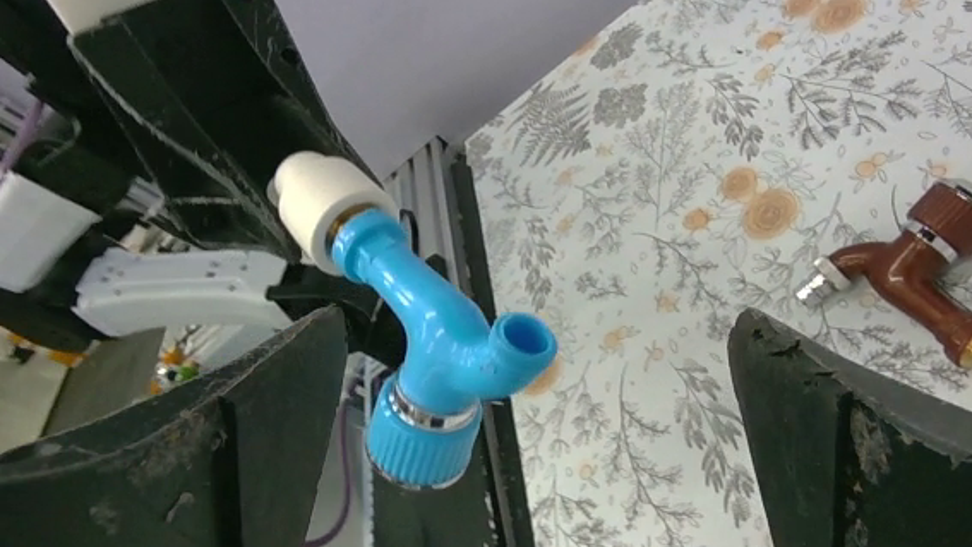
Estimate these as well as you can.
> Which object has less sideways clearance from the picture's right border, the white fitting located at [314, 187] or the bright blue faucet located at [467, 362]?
the bright blue faucet
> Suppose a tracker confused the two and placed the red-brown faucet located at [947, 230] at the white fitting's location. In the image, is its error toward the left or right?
left
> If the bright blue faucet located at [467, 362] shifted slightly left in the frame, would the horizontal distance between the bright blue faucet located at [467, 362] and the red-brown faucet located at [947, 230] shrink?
no
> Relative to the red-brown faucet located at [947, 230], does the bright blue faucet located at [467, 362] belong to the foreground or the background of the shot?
the foreground
